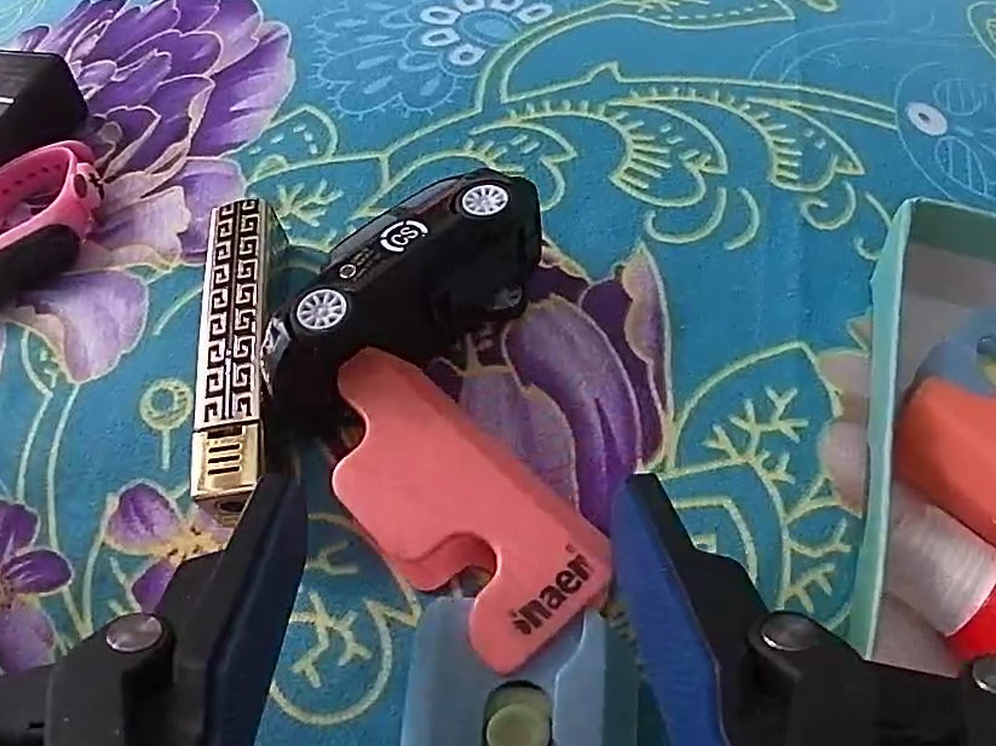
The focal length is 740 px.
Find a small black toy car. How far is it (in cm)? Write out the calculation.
Location: (444, 264)
Edge pixels: (265, 376), (539, 210)
Span in pixels = sqrt((539 - 265)^2 + (376 - 210)^2) = 320 px
Actual span: about 7.1 cm
Depth = focal length * actual span / span in pixels = 740 * 7.1 / 320 = 16.4 cm
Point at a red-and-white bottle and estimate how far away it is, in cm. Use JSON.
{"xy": [989, 602], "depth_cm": 10.1}
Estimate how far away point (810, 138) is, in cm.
20.0
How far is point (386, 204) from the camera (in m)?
0.201
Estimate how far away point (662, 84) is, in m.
0.218
